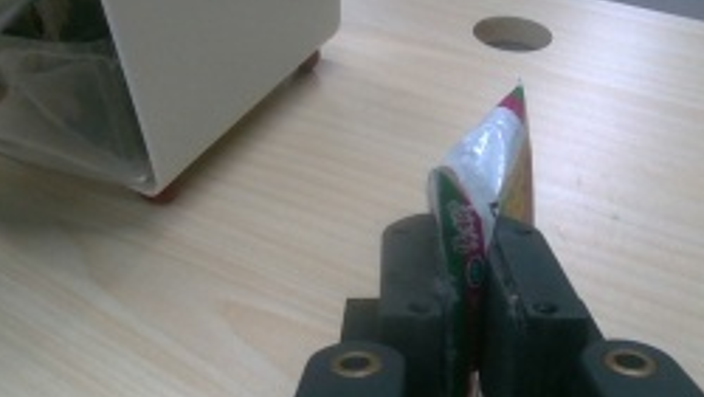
How far away from the viewer does the spot at pixel (302, 46) sit? A rough figure will do. 0.31m.
How far away from the viewer does the spot at pixel (212, 52) sit? A rough figure will do. 0.25m.
How far away from the viewer does the spot at pixel (305, 313) sit? A rough figure will do. 0.22m.
How far away from the viewer does the spot at pixel (119, 381) sit? A rough figure will do. 0.20m.
How far away from the viewer does the spot at pixel (663, 325) sit? A rough figure will do. 0.21m.
How far away from the viewer does the spot at pixel (74, 142) sit? A rough figure will do. 0.23m.
